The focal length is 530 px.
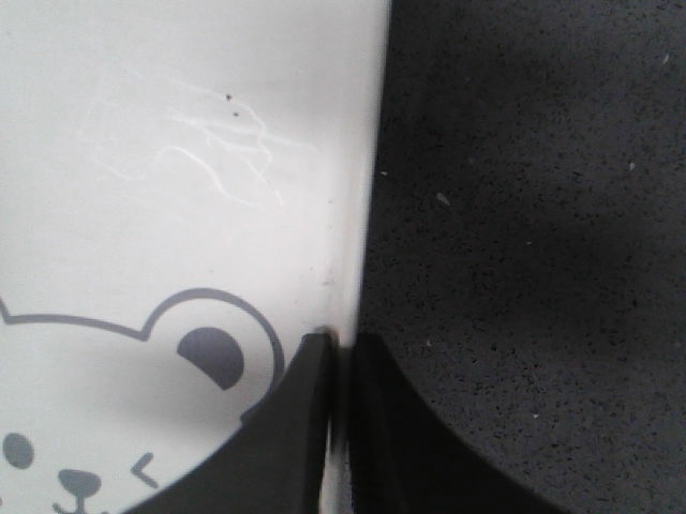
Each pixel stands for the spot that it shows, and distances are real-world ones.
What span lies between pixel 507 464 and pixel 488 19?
210 millimetres

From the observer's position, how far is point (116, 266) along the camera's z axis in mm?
139

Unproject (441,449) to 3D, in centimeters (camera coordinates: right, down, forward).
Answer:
(1.3, 2.9, 7.4)

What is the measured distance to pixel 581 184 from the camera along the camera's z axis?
250 millimetres

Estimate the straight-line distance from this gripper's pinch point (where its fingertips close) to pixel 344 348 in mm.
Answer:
46

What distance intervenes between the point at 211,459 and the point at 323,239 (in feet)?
0.23

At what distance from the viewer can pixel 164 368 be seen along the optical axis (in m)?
0.14

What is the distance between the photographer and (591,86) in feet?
0.82

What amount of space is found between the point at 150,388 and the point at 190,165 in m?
0.06

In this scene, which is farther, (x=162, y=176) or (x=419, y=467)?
(x=162, y=176)

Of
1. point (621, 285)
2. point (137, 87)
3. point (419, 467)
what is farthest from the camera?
point (621, 285)

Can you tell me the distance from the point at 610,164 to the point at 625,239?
35 millimetres

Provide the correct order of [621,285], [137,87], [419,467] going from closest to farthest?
1. [419,467]
2. [137,87]
3. [621,285]

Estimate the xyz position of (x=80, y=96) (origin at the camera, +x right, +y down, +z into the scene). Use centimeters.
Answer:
(-6.4, -3.5, 13.0)

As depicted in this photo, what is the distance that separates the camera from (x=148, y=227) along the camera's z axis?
137 mm

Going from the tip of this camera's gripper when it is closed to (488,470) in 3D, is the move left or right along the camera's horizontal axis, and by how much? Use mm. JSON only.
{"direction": "right", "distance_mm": 19}

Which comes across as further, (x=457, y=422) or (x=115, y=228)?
(x=457, y=422)

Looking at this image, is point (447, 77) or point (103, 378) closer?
point (103, 378)

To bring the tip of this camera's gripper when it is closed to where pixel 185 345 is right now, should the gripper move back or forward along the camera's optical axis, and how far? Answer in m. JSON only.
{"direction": "forward", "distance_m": 0.021}

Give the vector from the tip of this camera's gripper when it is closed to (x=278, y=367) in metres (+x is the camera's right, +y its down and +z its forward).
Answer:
(-0.017, 0.003, 0.018)

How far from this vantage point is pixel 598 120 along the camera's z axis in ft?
0.82

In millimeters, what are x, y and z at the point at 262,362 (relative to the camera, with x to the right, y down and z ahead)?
(-21, 32, 138)

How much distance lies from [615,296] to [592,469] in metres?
0.08

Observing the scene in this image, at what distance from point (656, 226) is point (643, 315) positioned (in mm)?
41

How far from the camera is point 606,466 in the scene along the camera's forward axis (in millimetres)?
248

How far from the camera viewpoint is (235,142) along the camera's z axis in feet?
0.43

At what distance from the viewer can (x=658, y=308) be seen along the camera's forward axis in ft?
0.81
